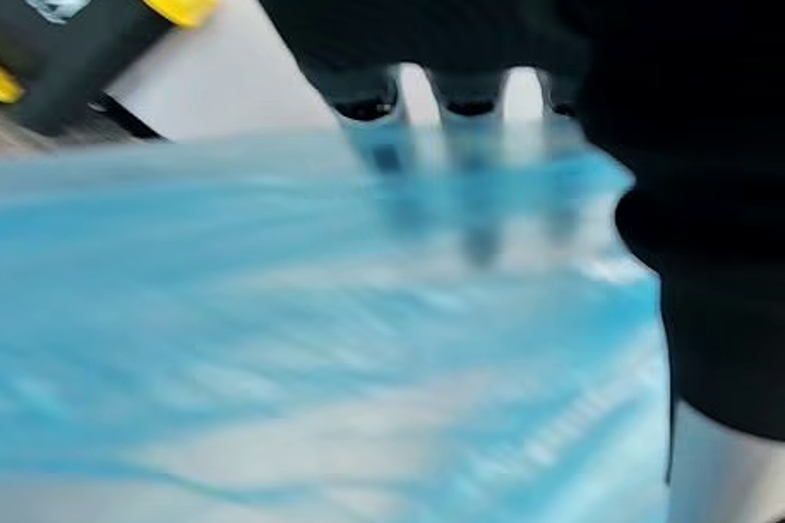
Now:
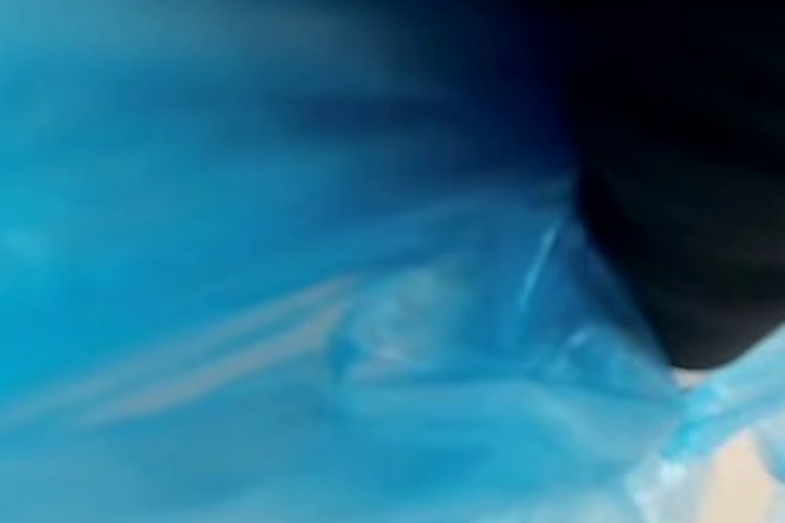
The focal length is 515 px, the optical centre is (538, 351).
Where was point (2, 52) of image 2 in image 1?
out of view
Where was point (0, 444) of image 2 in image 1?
out of view
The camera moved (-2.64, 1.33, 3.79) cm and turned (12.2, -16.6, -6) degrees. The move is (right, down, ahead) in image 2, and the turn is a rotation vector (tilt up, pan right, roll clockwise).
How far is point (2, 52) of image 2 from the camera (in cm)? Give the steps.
Match in image 1: out of view, so can't triangulate
Estimated depth ≈ 7.6 cm
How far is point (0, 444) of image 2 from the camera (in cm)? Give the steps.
Match in image 1: out of view, so can't triangulate
Estimated depth ≈ 9.5 cm
